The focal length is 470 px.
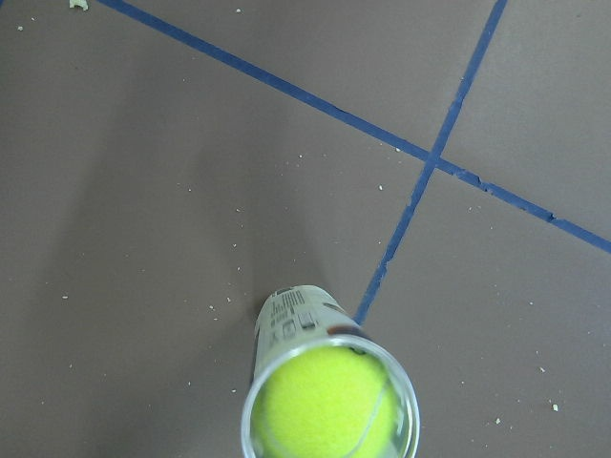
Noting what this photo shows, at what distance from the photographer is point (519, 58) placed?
41.6 cm

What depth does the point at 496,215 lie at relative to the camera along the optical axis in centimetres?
41.7

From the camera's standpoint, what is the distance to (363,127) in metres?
0.398

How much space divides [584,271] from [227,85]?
35.7cm

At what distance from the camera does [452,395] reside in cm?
41.7

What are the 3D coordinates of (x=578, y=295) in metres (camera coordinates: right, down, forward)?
(0.213, 0.061, 0.427)

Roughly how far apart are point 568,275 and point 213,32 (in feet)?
1.230

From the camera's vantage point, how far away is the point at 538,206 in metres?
0.420

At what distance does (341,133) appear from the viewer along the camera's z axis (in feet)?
1.299

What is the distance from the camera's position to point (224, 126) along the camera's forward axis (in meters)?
0.384

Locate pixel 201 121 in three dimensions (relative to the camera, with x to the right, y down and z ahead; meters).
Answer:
(-0.119, -0.089, 0.382)

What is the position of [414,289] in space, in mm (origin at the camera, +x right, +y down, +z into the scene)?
(59, 53, 408)

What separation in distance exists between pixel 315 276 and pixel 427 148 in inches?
5.78

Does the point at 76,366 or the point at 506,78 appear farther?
the point at 506,78

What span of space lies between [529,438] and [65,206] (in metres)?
0.450

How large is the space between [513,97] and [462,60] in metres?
0.057

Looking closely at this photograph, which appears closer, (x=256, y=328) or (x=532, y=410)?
(x=256, y=328)

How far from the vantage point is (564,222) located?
424mm

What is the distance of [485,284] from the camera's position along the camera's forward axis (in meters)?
0.416

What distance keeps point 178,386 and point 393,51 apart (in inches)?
13.31

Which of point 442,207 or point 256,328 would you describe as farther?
point 442,207
